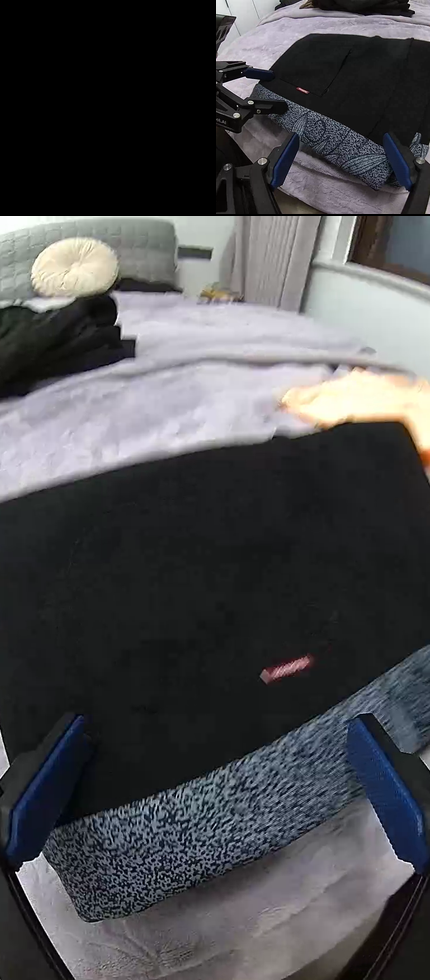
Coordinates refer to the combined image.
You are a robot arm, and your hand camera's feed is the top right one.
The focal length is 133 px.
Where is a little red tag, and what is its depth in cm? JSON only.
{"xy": [303, 91], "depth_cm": 19.1}
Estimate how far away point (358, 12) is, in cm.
51.0
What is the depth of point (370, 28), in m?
0.419
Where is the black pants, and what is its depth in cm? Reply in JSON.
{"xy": [366, 81], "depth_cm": 17.7}
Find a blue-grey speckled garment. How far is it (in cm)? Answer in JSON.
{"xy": [340, 142], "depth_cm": 13.3}
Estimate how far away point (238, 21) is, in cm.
111.2
